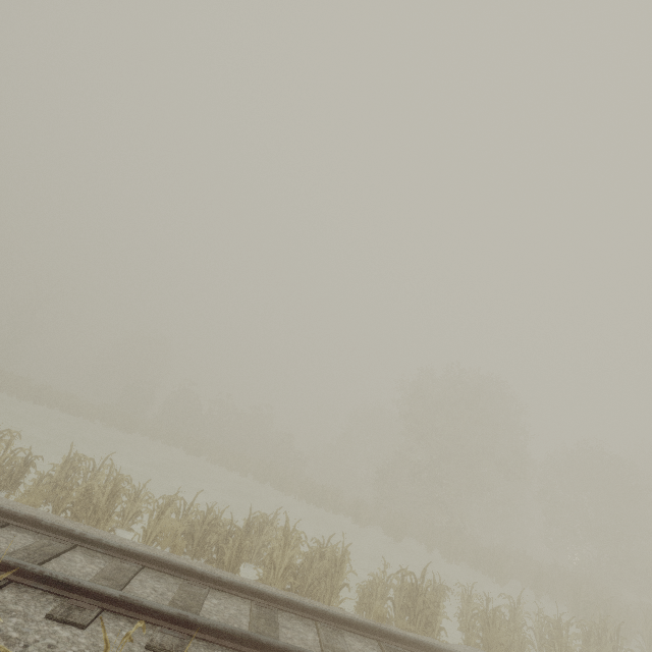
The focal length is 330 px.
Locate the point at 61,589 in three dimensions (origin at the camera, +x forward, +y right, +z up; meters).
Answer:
(4.31, -3.49, -3.48)

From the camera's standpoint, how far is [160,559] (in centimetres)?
579

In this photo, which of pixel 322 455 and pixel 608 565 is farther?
pixel 322 455

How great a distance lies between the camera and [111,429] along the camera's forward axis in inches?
1235

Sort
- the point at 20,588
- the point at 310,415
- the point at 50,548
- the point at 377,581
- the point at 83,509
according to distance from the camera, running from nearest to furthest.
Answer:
the point at 20,588, the point at 50,548, the point at 83,509, the point at 377,581, the point at 310,415

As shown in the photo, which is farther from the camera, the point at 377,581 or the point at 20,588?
the point at 377,581

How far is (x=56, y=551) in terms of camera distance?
523 cm

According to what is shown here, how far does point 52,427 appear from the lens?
2394 centimetres

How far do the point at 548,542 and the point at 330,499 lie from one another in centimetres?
2028

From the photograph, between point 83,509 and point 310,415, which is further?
point 310,415

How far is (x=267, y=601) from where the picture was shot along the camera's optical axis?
5.87 metres

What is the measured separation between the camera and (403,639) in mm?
5988

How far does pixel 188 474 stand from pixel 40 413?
15187 millimetres

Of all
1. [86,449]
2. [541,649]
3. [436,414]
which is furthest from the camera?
[436,414]

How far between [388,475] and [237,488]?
1291cm

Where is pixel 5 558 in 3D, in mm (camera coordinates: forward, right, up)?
(4301, -4227, -3071)

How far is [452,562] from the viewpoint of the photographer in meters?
21.7

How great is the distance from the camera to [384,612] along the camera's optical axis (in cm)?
730

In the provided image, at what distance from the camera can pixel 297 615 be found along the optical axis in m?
5.93
